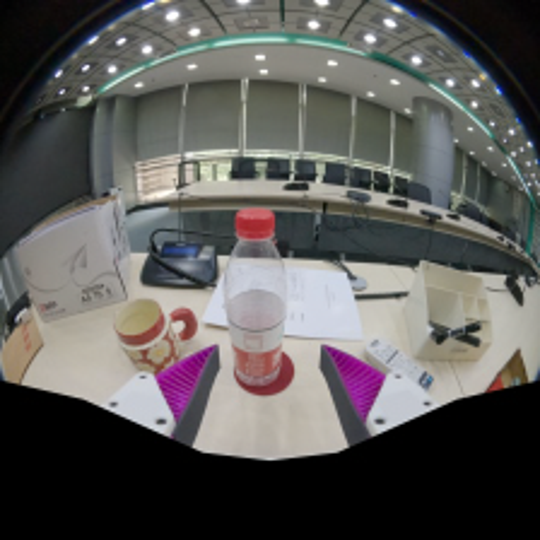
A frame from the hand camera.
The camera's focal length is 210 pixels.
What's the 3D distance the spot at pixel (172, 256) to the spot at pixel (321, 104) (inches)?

Around 199.8in, point to point.

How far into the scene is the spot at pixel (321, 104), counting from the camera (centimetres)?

I'd estimate 361.2cm.

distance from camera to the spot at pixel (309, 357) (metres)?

0.306m or so.

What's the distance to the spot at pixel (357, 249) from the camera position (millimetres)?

It's roughly 1717mm from the lens.

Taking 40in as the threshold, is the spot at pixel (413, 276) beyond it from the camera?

no

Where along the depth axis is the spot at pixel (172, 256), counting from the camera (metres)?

The camera is 0.481m from the spot at pixel (172, 256).

